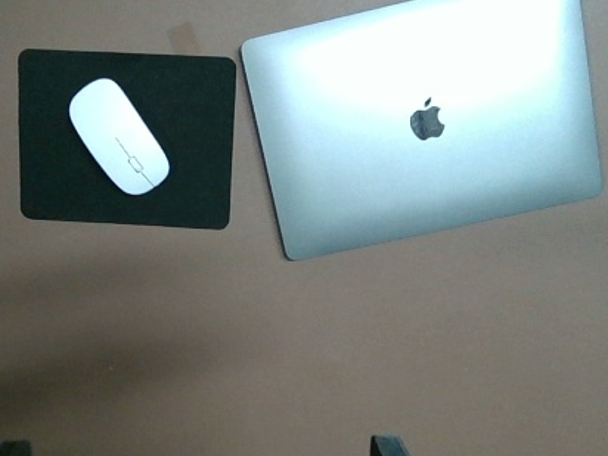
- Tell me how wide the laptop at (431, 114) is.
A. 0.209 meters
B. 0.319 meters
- A
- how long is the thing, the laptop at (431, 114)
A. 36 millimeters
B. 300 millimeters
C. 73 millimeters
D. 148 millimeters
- B
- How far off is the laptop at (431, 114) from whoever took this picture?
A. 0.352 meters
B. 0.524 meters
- B
